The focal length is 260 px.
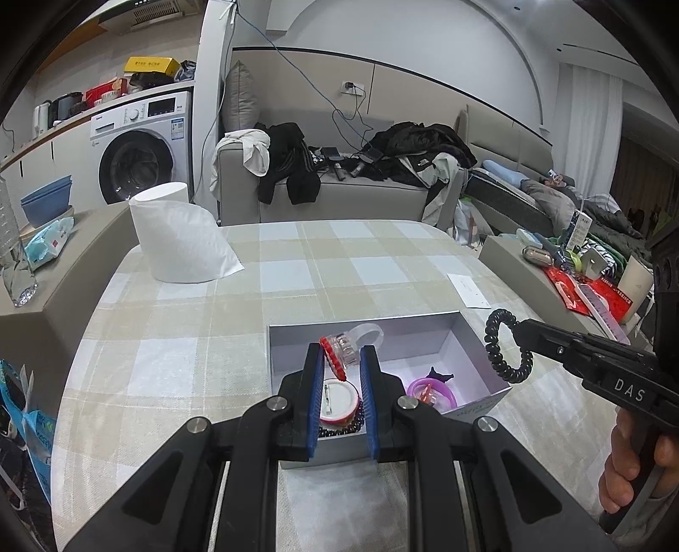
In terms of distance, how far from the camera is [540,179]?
215.5cm

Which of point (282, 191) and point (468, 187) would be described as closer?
point (282, 191)

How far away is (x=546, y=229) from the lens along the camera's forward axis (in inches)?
50.40

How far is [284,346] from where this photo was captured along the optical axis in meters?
0.211

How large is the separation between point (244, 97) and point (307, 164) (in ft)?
1.725

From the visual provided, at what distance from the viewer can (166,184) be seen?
0.315 meters

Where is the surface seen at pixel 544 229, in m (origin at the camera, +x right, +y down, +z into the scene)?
(1.350, -0.394, 1.295)

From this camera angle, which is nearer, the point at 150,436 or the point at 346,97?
the point at 150,436

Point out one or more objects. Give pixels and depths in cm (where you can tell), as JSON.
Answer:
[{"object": "clear ring", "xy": [348, 346]}, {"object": "counter", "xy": [178, 340], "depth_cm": 24.2}]

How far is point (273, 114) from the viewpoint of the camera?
4.372ft

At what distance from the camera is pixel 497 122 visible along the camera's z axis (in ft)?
5.709

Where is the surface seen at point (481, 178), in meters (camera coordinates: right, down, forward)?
(1.157, -0.912, 1.771)

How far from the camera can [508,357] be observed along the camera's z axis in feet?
0.909

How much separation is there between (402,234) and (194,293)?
410mm

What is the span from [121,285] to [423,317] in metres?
0.411

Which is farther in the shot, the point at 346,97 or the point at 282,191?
the point at 346,97

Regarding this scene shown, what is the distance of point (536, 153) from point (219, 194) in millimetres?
3123

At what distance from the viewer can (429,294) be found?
366 millimetres
